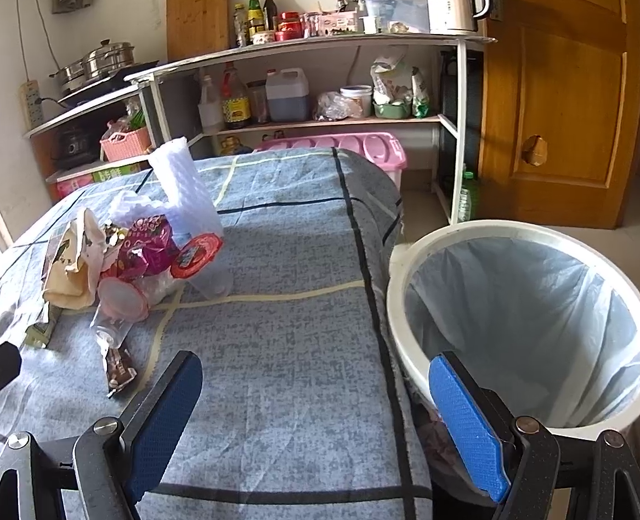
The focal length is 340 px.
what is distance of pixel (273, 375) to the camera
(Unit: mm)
approximately 195 millimeters
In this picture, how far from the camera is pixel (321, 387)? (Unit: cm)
approximately 18.5 centimeters
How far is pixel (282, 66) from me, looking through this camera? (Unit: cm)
approximately 121.8 centimeters
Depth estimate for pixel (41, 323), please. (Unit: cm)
approximately 23.1 centimeters
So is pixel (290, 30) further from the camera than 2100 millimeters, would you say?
nope
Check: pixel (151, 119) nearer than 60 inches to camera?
yep
